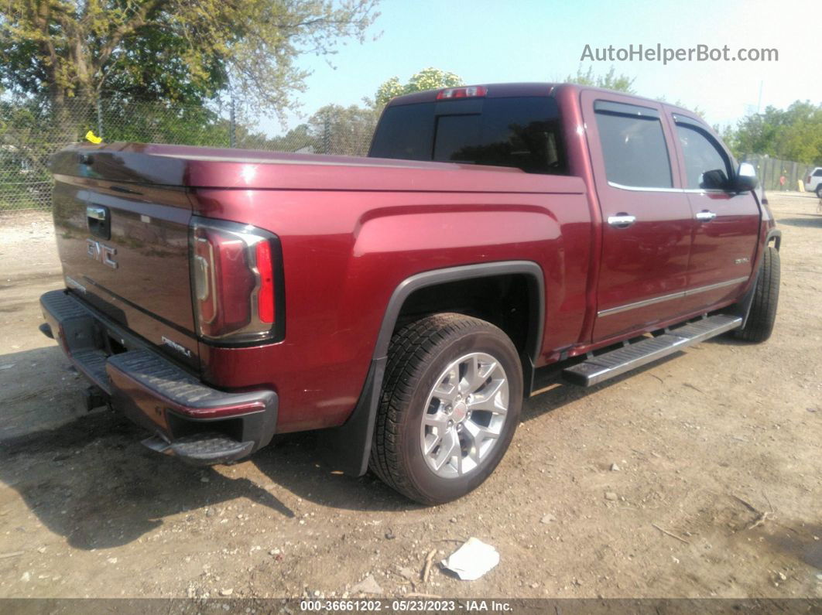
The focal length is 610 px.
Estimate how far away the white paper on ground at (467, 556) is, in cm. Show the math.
Endpoints: (454, 575), (492, 545)
Real size ≈ 19.1 cm
Apparent size = √((492 - 454)² + (575 - 545)²) = 48 px
Depth = focal length × real size / apparent size = 610 × 19.1 / 48 = 242.7 cm
